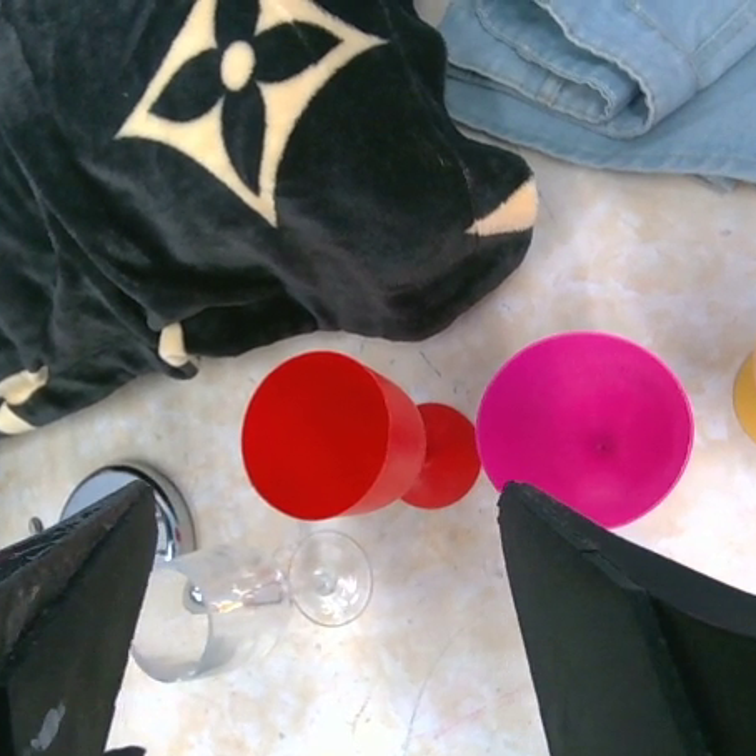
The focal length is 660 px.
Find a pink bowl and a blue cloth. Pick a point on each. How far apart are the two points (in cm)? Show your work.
Pink bowl: at (583, 417), depth ~ 27.1 cm
Blue cloth: at (708, 90), depth ~ 39.8 cm
Gap in the image plane ~ 23.5 cm
Depth gap = 39.8 - 27.1 = 12.7 cm
Total distance = sqrt(gap in the image plane**2 + depth gap**2) = sqrt(23.5**2 + 12.7**2) = 26.7 cm
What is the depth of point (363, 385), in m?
0.31
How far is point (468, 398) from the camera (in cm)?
45.7
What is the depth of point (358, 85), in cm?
34.3
